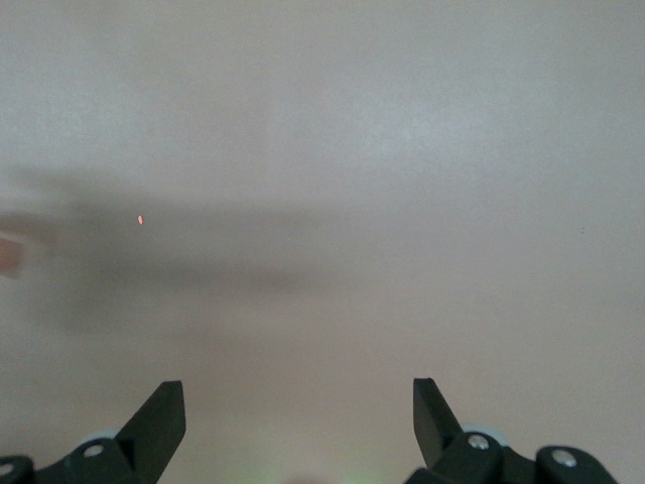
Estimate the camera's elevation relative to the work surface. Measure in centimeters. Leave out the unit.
58.2
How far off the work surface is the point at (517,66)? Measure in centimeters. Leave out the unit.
0.0
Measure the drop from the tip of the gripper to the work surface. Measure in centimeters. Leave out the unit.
43.5
